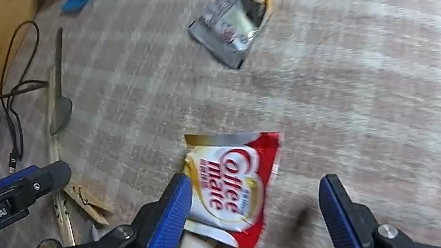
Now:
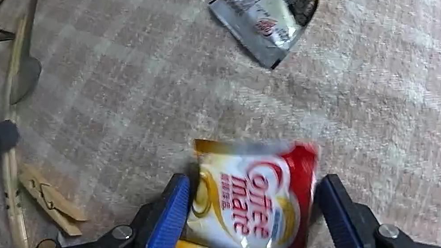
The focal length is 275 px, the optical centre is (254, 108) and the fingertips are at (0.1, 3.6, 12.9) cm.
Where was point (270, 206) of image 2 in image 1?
[240, 185]
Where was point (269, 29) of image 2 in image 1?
[231, 37]
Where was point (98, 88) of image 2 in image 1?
[116, 111]
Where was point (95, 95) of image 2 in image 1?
[114, 117]
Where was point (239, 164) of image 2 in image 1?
[217, 152]
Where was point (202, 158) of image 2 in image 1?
[190, 149]
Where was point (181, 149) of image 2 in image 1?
[177, 145]
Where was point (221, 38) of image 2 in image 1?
[199, 53]
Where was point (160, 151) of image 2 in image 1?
[162, 149]
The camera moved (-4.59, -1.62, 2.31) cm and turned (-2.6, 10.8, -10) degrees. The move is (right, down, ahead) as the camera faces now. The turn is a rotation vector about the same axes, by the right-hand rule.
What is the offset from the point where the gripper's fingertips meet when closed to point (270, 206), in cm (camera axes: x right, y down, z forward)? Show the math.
Same point in image 1: (240, 185)
Lens distortion: small
Without the rotation = (240, 185) rotated by (2.6, -10.8, 10) degrees = (175, 166)
Shift in x = 175 - 270 = -95 px
Pixels from centre = 175 - 254 = -79 px
Depth = (focal length * move right - pixels from centre * move ahead) / shift = (275 * (-4.59) - (-79) * 2.31) / (-95) = (-1262.25 - (-182.49)) / (-95) = -1079.76 / (-95) = 11.4 cm
Right of the camera = (x - centre x) * depth / focal length = (270 - 254) * 11.4 / 275 = 0.7 cm
Down from the camera = (y - centre y) * depth / focal length = (206 - 108) * 11.4 / 275 = 4.1 cm
Offset = (right, down, depth) - fingertips = (0.7, 4.1, 11.4) - (0.1, 3.6, 12.9) = (0.6, 0.5, -1.5) cm
Between the fingers? yes
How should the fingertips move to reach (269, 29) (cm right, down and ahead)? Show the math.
Same point in image 1: (231, 37)
Lens distortion: small
Without the rotation = (231, 37) rotated by (2.6, -10.8, 10) degrees = (192, 13)
Shift in x = 192 - 269 = -77 px
Pixels from centre = 192 - 254 = -62 px
Depth = (focal length * move right - pixels from centre * move ahead) / shift = (275 * (-4.59) - (-62) * 2.31) / (-77) = (-1262.25 - (-143.22)) / (-77) = -1119.03 / (-77) = 14.5 cm
Right of the camera = (x - centre x) * depth / focal length = (269 - 254) * 14.5 / 275 = 0.8 cm
Down from the camera = (y - centre y) * depth / focal length = (29 - 108) * 14.5 / 275 = -4.2 cm
Offset = (right, down, depth) - fingertips = (0.8, -4.2, 14.5) - (0.1, 3.6, 12.9) = (0.7, -7.8, 1.6) cm
Between the fingers? no
